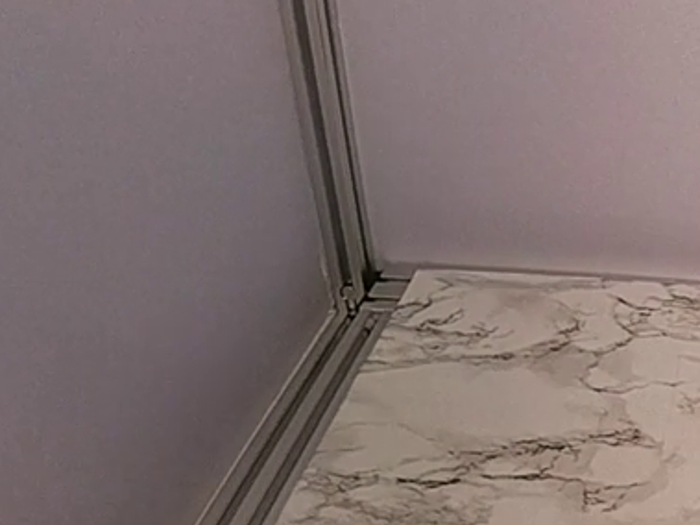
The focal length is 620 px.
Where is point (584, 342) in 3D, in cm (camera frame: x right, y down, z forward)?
(14.2, 4.7, 35.8)

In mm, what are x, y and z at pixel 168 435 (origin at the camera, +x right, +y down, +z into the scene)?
(-96, 88, 309)

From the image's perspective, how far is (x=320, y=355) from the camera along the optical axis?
1.421ft

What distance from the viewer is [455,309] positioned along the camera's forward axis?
417 millimetres

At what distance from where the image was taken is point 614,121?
40.1 cm

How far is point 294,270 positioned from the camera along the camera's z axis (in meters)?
0.446

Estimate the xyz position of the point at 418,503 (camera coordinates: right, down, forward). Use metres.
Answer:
(0.031, 0.112, 0.274)

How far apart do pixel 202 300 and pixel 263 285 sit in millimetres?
68

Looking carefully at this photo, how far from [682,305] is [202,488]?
1.069 feet

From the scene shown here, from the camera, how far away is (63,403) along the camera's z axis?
0.244 m

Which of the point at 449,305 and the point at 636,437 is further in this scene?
the point at 449,305

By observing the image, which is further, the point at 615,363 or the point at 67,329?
the point at 615,363

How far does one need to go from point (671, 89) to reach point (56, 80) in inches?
14.41

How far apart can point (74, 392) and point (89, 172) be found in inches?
3.79

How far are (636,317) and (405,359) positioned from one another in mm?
154

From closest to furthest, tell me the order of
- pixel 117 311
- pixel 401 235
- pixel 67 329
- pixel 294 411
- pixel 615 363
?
pixel 67 329 → pixel 117 311 → pixel 615 363 → pixel 294 411 → pixel 401 235

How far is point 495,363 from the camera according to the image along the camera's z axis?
1.175 feet

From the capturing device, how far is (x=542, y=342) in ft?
1.201

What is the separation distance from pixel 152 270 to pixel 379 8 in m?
0.251

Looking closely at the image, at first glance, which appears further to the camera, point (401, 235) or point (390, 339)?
point (401, 235)

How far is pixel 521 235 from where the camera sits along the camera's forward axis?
1.534ft

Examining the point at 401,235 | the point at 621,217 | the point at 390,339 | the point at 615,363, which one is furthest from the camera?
the point at 401,235

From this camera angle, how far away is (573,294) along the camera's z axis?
1.340ft
